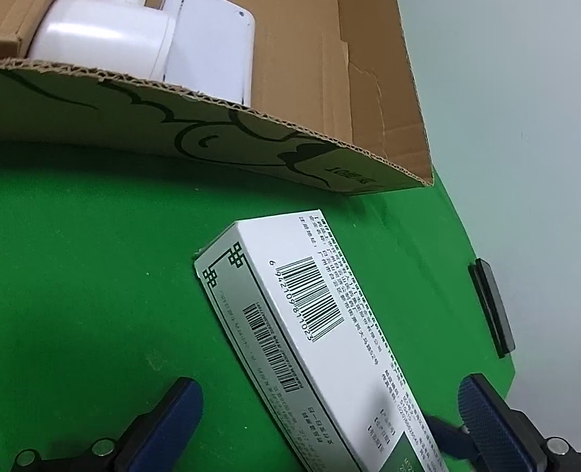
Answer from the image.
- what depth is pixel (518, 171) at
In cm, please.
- about 47.9 centimeters
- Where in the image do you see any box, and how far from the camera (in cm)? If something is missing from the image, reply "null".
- (277, 142), 14.1 centimeters
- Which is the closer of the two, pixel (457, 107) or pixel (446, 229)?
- pixel (446, 229)
